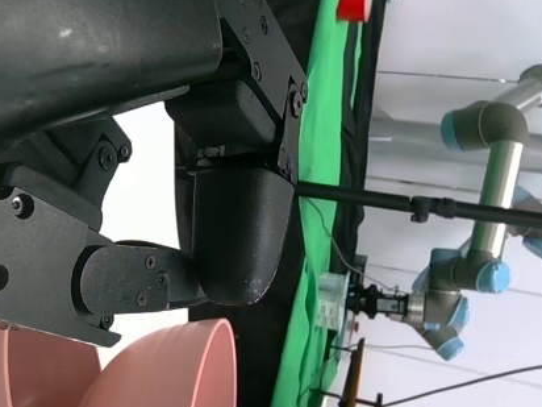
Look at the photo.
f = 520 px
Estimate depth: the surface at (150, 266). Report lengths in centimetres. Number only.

12.5

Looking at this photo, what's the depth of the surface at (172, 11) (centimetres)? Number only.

8.1

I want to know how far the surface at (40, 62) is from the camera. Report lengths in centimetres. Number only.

6.3

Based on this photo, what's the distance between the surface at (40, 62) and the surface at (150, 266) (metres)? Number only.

0.070

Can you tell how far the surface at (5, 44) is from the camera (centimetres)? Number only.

5.9

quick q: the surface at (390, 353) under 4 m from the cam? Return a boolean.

true

